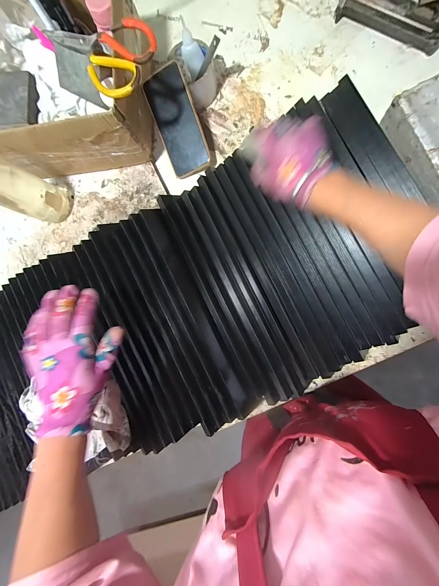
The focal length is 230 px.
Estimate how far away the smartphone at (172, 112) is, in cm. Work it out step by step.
Edges: (159, 69), (196, 174)
Physical size across the line of sight: about 20.3 cm
Apparent size = sqrt((196 - 159)^2 + (174 - 69)^2) = 111 px
Depth = focal length * physical size / apparent size = 230 * 20.3 / 111 = 42.1 cm
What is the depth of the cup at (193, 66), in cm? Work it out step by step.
Edges: (179, 16), (217, 93)
Physical size across the line of sight: about 15.5 cm
Apparent size = sqrt((217 - 179)^2 + (93 - 16)^2) = 86 px
Depth = focal length * physical size / apparent size = 230 * 15.5 / 86 = 41.5 cm
